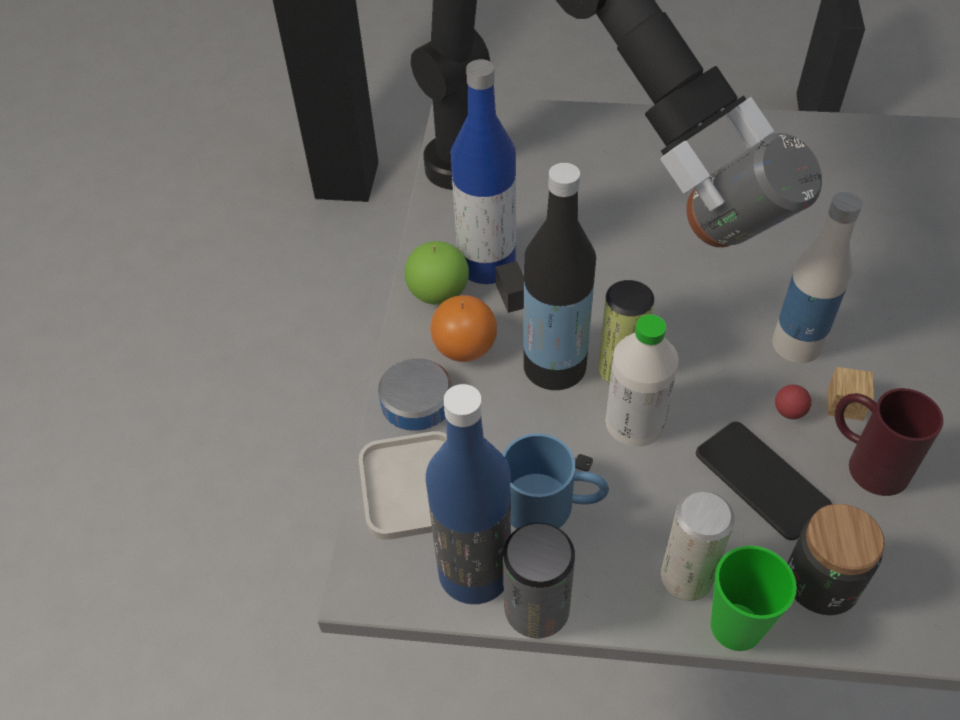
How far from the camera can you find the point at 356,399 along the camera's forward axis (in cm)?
214.2

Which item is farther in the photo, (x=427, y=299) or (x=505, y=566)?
(x=427, y=299)

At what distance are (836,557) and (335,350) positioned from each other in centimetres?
148.3

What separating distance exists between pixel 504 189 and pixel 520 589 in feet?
1.59

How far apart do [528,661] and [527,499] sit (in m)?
0.87

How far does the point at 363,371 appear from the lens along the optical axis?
218.9cm

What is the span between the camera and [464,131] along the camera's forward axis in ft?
3.68

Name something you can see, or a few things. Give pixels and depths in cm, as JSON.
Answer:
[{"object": "bottle", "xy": [484, 181], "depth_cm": 114.1}, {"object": "mug", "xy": [544, 475], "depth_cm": 109.1}]

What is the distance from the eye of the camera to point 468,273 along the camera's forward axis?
48.95 inches

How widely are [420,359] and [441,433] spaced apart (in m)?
0.10

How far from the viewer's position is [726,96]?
983 mm

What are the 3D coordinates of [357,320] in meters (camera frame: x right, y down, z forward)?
(-0.282, -0.091, 2.282)

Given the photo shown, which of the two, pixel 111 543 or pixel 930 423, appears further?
pixel 111 543

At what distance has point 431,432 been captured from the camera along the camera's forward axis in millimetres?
1119

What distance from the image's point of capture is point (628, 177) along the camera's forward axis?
1.40m

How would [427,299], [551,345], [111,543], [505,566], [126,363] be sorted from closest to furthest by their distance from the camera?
1. [505,566]
2. [551,345]
3. [427,299]
4. [111,543]
5. [126,363]

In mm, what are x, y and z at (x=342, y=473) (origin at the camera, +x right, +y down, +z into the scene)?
(-281, 232, 2026)

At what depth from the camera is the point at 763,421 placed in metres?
1.13
